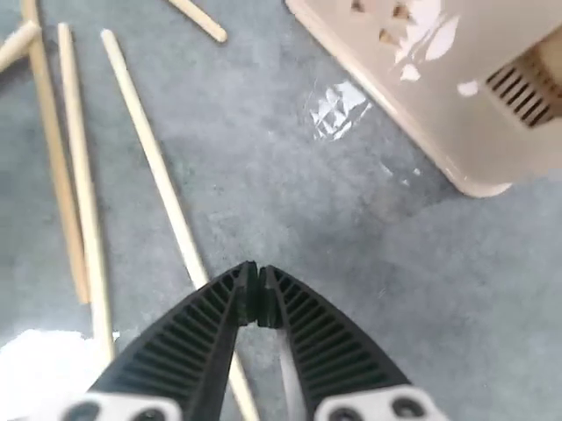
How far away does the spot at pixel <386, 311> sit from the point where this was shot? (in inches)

Close to 7.3 in.

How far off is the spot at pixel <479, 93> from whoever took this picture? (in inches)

Looks like 5.4 in.

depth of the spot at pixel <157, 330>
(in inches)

3.8 in, roughly.

